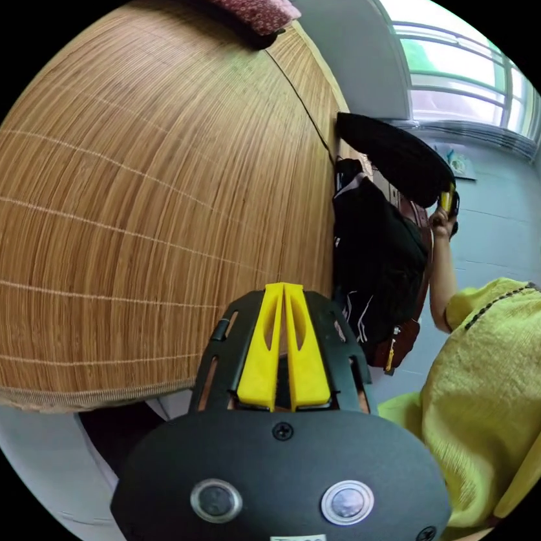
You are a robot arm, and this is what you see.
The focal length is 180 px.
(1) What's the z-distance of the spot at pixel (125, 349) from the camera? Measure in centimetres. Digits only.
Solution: 15.4
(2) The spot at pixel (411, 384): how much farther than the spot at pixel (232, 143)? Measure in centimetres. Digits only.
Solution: 91.8
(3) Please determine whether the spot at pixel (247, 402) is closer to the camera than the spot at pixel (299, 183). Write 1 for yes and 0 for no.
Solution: 1
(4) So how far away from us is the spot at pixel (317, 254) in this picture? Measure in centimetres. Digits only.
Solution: 60.8
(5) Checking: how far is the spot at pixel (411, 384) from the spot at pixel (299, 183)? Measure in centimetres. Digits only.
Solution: 196.2
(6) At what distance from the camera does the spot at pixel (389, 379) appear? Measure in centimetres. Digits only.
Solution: 132.6
